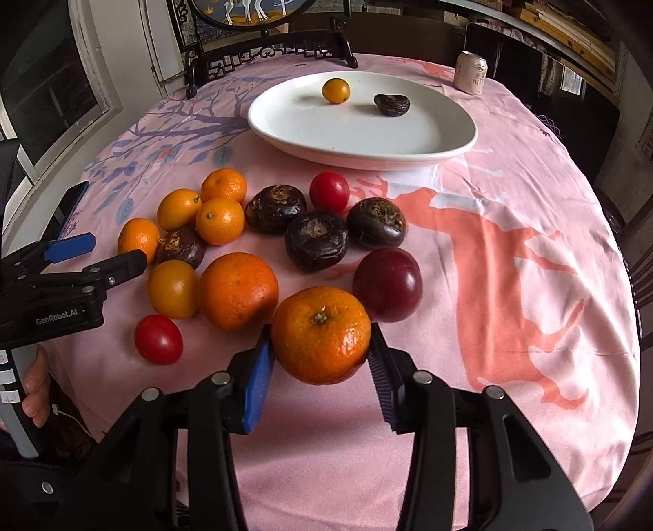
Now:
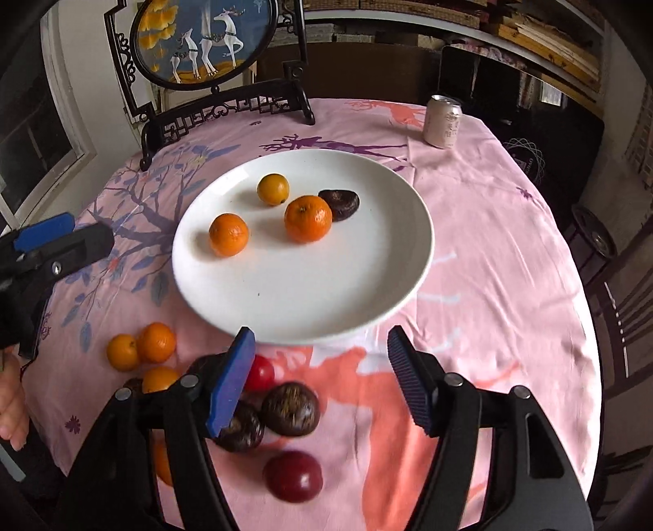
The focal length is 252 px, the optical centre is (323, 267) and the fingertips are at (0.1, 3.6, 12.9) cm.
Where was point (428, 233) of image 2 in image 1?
[471, 123]
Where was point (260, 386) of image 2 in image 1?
[340, 202]
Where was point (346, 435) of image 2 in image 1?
[431, 255]
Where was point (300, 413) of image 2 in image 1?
[391, 214]
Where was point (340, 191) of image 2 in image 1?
[394, 95]
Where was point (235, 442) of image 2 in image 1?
[319, 249]
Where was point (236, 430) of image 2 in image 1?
[321, 235]
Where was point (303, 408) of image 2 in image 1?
[393, 211]
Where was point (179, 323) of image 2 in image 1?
[247, 174]
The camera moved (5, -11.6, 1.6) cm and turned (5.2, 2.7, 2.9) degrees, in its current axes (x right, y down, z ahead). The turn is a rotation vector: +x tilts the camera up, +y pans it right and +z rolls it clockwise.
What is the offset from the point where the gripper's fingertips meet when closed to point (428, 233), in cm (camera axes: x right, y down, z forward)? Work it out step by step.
Same point in image 1: (471, 123)
Lens distortion: too large to triangulate
Estimated depth ≈ 21.4 cm
Right of the camera ≈ 9.6 cm
Down from the camera ≈ -3.0 cm
Offset = (right, down, depth) − fingertips = (9.6, -3.0, 21.4) − (0.1, 3.6, 12.9) = (9.5, -6.6, 8.5) cm
Would closing now pinch that exact spot? no
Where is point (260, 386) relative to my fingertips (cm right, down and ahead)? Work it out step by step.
Same point in image 1: (340, 202)
Lens distortion: too large to triangulate
Estimated depth ≈ 15.8 cm
Right of the camera ≈ -4.4 cm
Down from the camera ≈ 8.3 cm
Offset = (right, down, depth) − fingertips = (-4.4, 8.3, 15.8) − (0.1, 3.6, 12.9) = (-4.5, 4.7, 2.9) cm
Would closing now pinch that exact spot? no
